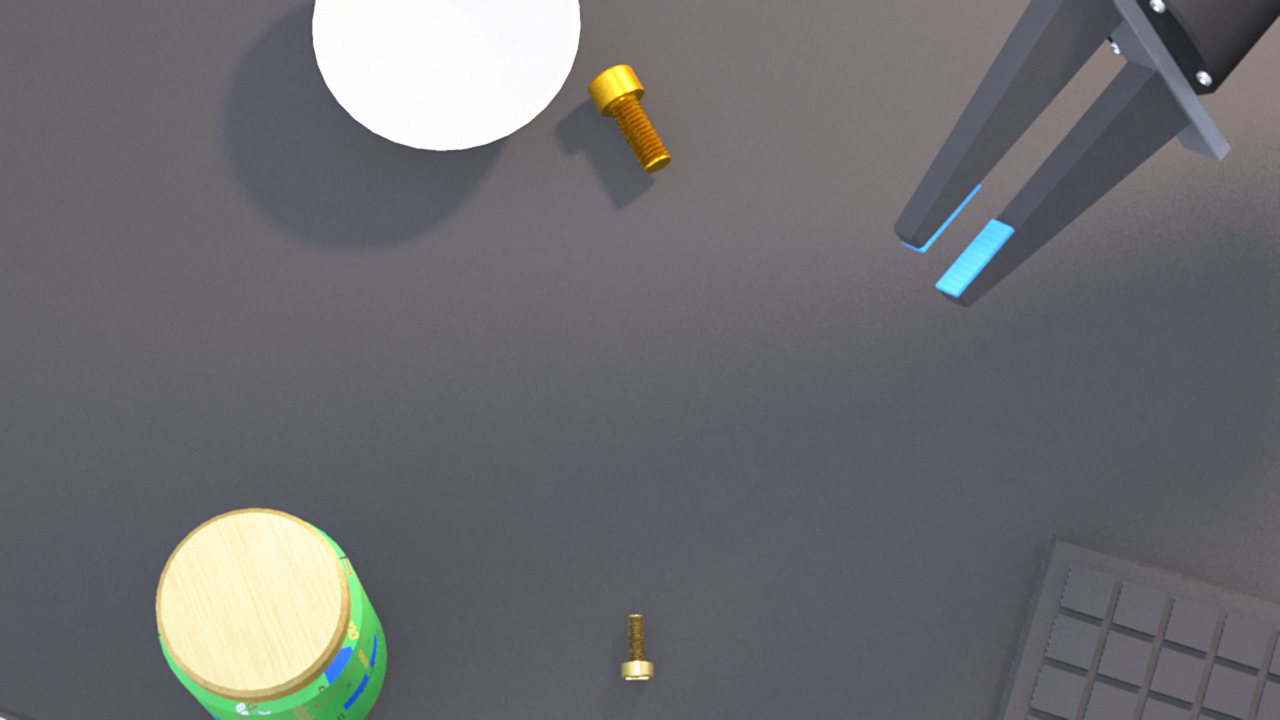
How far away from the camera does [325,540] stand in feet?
3.119

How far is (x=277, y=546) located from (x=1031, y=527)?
28.2cm

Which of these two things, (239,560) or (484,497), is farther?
(484,497)

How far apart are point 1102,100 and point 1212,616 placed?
0.705ft

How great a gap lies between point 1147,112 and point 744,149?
22.2cm

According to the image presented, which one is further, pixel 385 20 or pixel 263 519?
pixel 385 20

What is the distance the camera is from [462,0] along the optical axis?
1116mm

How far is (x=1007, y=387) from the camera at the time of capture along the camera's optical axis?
1.074 m

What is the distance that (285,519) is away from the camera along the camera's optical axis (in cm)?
95.1

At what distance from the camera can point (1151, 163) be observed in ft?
3.602

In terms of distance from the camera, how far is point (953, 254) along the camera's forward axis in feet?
3.573

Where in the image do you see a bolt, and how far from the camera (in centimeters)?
(636, 652), 104.0 centimeters

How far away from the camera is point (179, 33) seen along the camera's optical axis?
1.119 meters

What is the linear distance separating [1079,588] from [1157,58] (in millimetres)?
217

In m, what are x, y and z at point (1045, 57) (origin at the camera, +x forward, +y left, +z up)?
(0.885, -0.123, 0.092)

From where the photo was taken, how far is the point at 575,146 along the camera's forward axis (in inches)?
43.43

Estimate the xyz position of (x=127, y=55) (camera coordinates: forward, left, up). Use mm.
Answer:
(1116, 196, 116)
